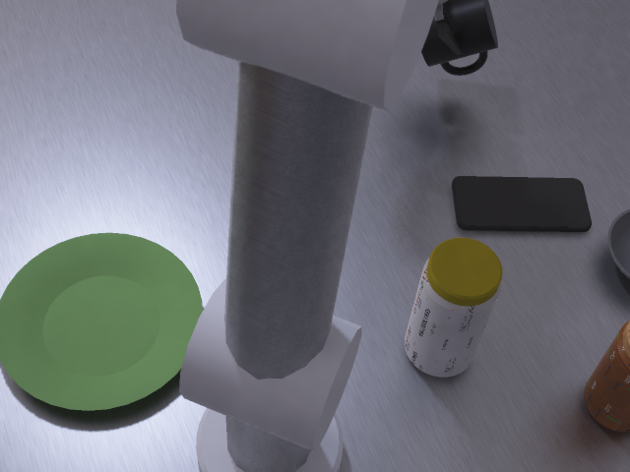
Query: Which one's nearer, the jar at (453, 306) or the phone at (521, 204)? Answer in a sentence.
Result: In the depth comparison of the jar at (453, 306) and the phone at (521, 204), the closer one is the jar.
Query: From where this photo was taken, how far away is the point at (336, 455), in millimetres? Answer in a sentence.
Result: Judging by eye, the point at (336, 455) is 841 mm from the camera.
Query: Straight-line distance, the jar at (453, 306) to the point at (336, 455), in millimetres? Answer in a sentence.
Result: The distance from the jar at (453, 306) to the point at (336, 455) is 169 mm.
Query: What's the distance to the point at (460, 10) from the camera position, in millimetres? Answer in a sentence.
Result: The point at (460, 10) appears at a camera distance of 1051 mm.
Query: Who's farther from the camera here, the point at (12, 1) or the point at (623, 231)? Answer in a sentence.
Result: Comparing the point at (623, 231) and the point at (12, 1), the more distant object is the point at (12, 1).
